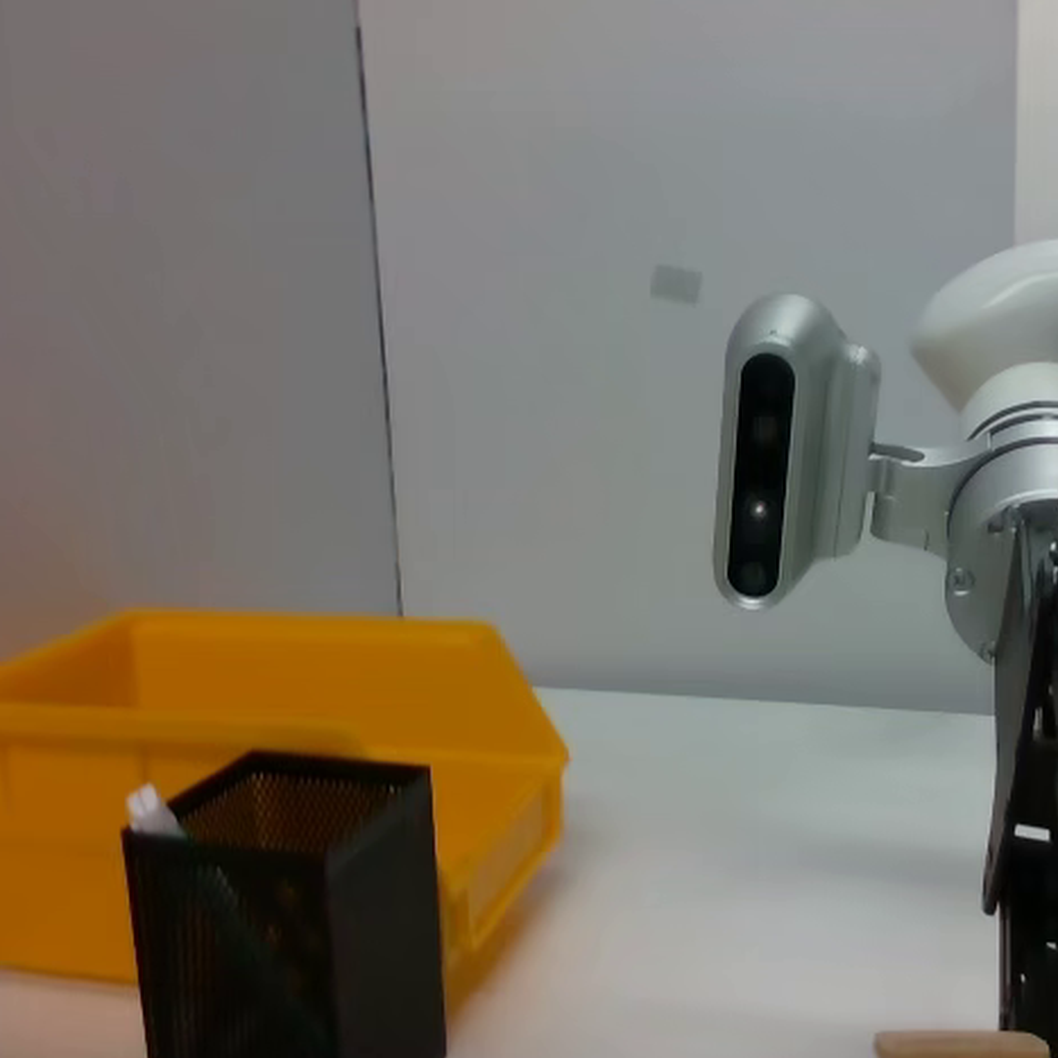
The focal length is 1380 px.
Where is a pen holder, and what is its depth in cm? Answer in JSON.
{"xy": [284, 923], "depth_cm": 41.4}
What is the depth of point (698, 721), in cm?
83.8
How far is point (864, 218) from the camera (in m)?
0.830
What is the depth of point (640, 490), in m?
0.897
